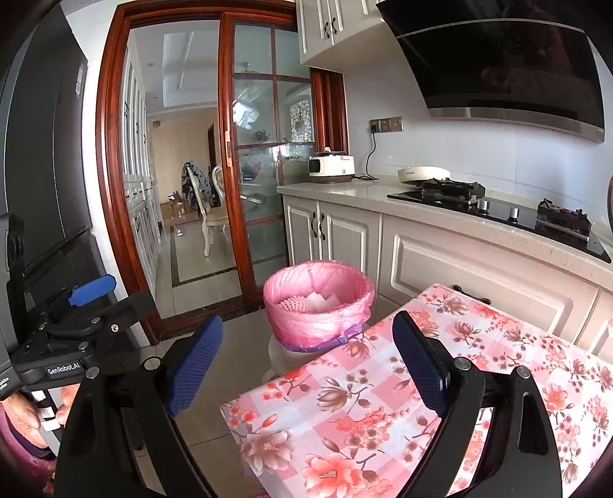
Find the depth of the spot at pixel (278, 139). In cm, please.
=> Roughly 146 centimeters.
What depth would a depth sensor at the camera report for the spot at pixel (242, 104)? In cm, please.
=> It's roughly 124 centimeters from the lens.
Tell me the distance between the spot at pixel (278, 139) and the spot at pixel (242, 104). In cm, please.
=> I'd say 35 centimeters.
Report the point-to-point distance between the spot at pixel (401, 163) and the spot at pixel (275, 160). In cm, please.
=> I'd say 82 centimeters.
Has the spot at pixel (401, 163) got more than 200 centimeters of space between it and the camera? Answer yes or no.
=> No.
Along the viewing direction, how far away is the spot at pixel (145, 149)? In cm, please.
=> Its depth is about 255 centimeters.
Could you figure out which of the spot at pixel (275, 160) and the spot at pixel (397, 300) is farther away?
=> The farther one is the spot at pixel (275, 160).
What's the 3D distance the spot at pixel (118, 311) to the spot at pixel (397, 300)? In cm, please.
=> Around 84 centimeters, point to point.
